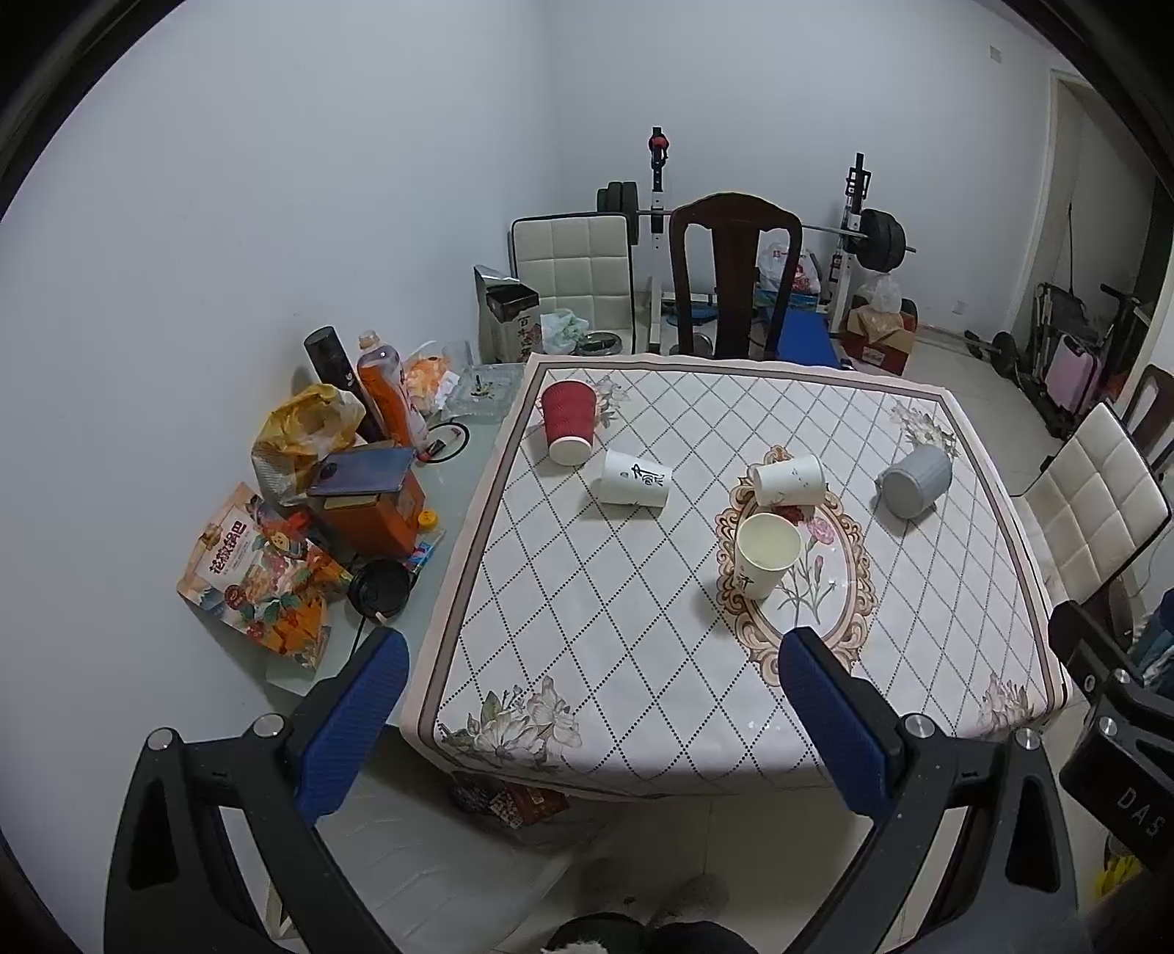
depth check: the dark wooden chair vs the orange box, which is farther
Tell me briefly. the dark wooden chair
depth check: the red cup located at [569, 423] vs the patterned table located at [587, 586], which is farther
Tell me briefly. the red cup
depth check: the white paper cup located at [789, 478] vs the cream paper cup located at [766, 554], which is farther
Tell me briefly. the white paper cup
Could a parallel gripper set to 200 mm close around the red cup located at [569, 423]? yes
From where this photo was taken, how far away is the grey cup located at [914, 482]? No need to be exact. Tell me briefly. Somewhere near 504 mm.
Work out how far the white paper cup located at [789, 478] is from the red cup located at [569, 423]. No need to be exact. Tell me briefly. Looks like 317 mm.
